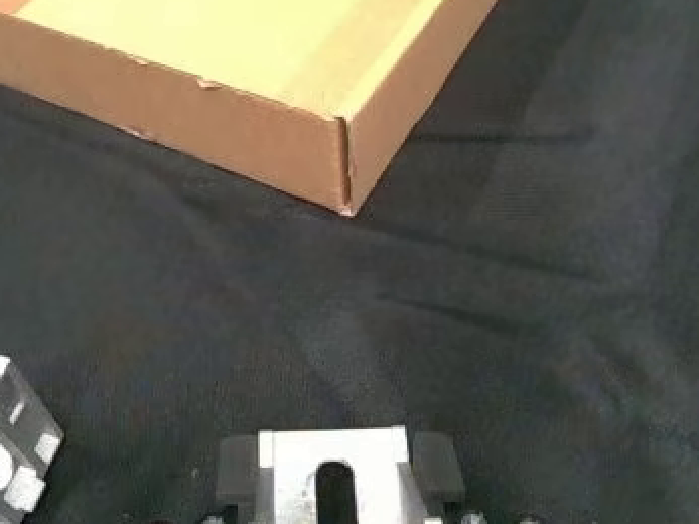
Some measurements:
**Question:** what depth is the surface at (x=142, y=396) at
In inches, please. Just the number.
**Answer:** 8.3

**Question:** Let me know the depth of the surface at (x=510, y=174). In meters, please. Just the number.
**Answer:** 0.253

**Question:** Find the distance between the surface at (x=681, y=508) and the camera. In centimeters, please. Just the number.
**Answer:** 19.3

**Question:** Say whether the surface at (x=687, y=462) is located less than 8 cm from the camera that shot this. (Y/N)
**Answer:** N

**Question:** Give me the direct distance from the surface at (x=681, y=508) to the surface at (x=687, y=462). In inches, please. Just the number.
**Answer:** 0.5

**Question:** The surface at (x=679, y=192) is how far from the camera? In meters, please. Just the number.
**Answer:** 0.247

